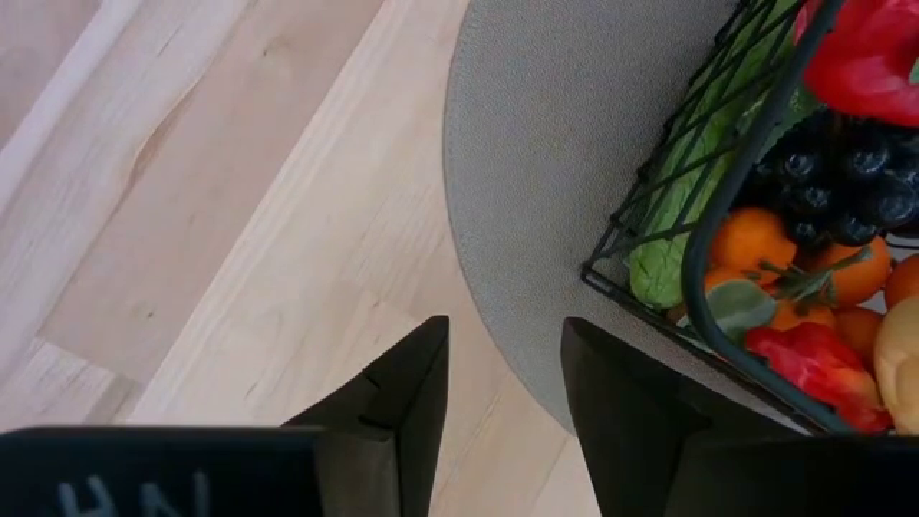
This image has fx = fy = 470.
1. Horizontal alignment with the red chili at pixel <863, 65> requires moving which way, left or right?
right
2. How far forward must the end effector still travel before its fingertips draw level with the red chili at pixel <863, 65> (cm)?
6.3 cm
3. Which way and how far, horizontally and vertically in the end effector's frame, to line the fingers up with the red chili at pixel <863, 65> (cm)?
right 11.7 cm; up 6.5 cm
